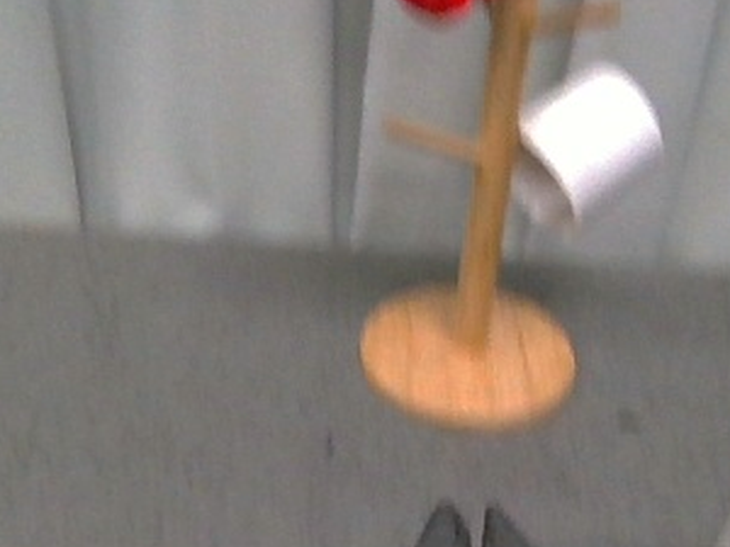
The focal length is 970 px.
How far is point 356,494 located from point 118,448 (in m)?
0.129

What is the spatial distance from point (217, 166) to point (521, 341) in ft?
0.814

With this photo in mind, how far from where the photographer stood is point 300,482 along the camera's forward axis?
0.492m

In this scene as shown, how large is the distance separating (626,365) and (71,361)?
33.6 cm

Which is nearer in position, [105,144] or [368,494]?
[368,494]

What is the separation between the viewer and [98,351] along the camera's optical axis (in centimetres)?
58.1

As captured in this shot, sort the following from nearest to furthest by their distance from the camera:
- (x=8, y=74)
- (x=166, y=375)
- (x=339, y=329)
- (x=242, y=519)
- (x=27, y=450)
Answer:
(x=242, y=519)
(x=27, y=450)
(x=166, y=375)
(x=339, y=329)
(x=8, y=74)

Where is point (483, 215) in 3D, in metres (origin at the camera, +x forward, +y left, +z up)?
(0.530, -0.064, 0.031)

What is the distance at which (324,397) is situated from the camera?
1.819 feet

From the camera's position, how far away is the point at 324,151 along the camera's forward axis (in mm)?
675

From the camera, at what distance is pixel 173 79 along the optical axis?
26.03 inches

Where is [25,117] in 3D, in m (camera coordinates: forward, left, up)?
(0.672, 0.231, 0.105)

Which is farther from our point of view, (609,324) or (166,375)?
(609,324)

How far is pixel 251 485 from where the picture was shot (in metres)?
0.489

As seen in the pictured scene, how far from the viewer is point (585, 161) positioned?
20.02 inches

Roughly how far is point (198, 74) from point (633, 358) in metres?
0.338

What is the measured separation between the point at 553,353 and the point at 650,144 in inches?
5.41

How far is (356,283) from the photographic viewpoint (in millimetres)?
663

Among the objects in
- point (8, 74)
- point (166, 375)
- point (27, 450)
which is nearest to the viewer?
point (27, 450)

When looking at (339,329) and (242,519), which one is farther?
(339,329)

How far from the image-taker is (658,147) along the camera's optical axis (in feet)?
1.735

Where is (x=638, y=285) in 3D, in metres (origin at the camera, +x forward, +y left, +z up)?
(0.686, -0.193, -0.009)

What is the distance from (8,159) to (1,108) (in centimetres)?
3.7
